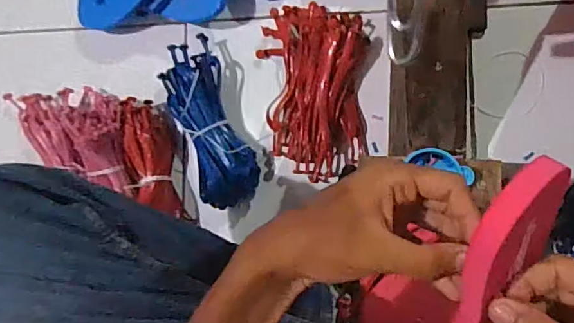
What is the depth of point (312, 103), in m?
0.65
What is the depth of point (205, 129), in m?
0.66
